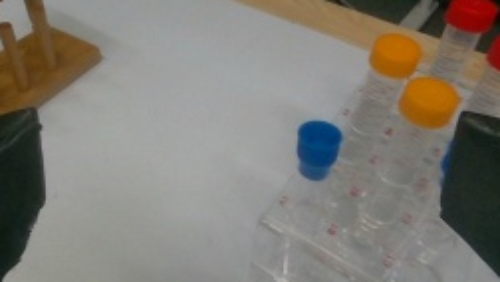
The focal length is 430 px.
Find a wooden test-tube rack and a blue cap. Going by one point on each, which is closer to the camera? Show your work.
Wooden test-tube rack: pixel (10, 82), depth ~ 34.0 cm
Blue cap: pixel (320, 134), depth ~ 16.7 cm
Depths: 16.7 < 34.0
Answer: blue cap
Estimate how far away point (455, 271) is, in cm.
17.1
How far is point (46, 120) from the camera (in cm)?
33.1
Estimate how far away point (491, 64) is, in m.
0.20
